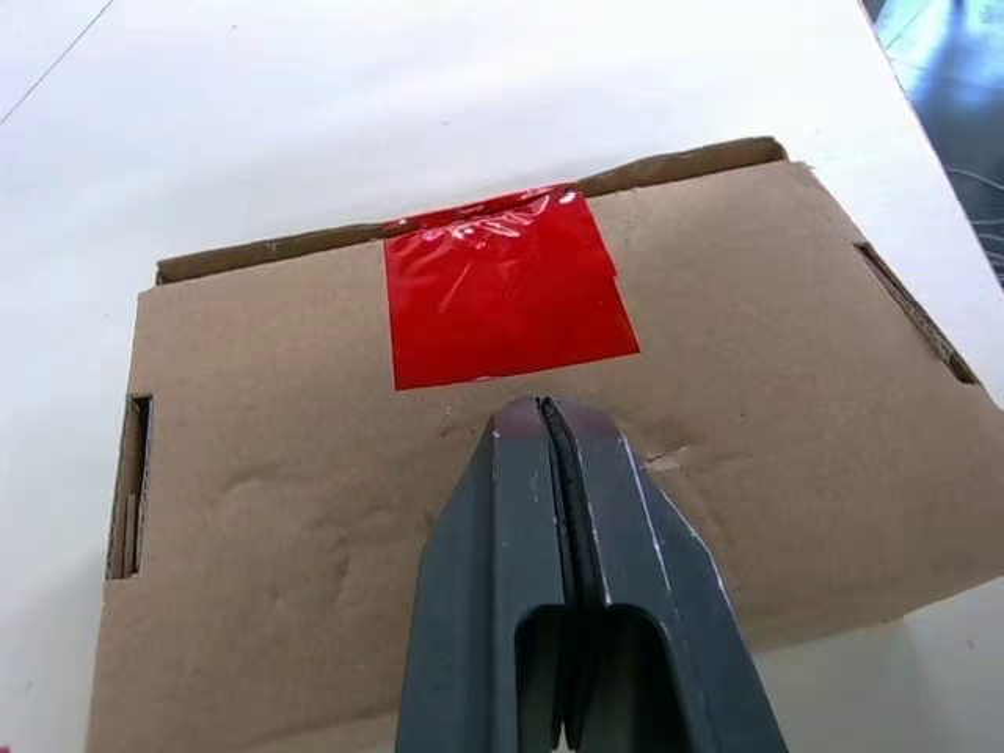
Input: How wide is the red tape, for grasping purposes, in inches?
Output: 1.7
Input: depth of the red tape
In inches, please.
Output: 4.8
